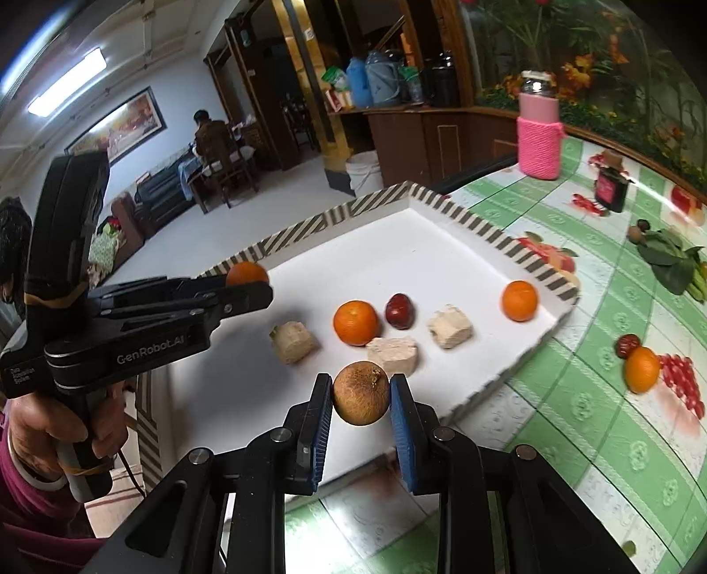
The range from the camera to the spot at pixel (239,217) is 2469 mm.
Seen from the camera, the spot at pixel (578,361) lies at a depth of 152 mm.
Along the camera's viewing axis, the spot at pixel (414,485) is 65 mm out.
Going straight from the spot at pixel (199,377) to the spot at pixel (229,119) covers 4922 mm.
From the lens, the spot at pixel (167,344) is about 97 mm away.
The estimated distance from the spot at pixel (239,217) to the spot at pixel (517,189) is 2695 mm.
